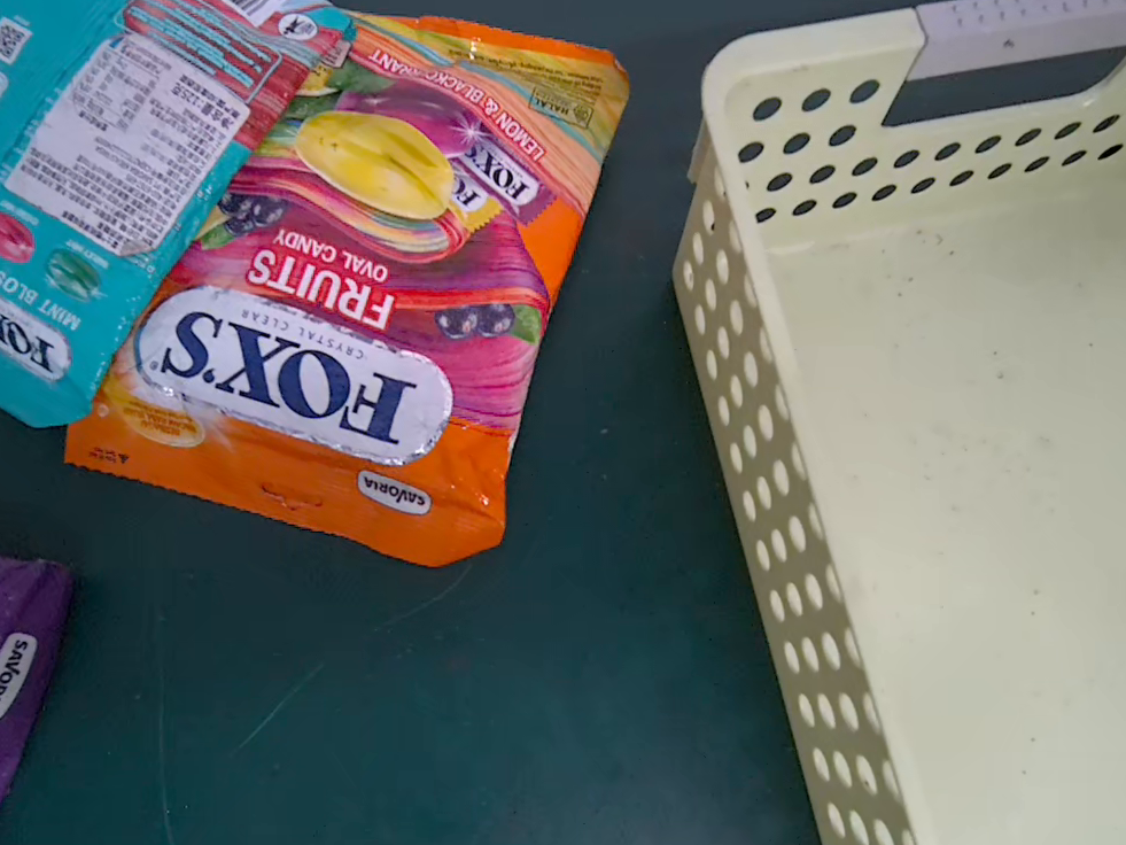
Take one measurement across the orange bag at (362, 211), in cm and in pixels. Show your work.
True size ≈ 17.0 cm
Endpoints: (276, 518), (417, 21)
Size in pixels = √((417 − 276)² + (518 − 21)²) = 517 px
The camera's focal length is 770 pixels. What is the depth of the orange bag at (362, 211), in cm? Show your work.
Distance = focal length × true size ÷ size in pixels = 770 × 17.0 ÷ 517 = 25.3 cm
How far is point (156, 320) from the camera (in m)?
0.235
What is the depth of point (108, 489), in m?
0.245
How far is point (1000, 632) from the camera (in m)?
0.250
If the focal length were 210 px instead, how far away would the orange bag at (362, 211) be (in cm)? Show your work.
Distance = focal length × true size ÷ size in pixels = 210 × 17.0 ÷ 517 = 6.9 cm
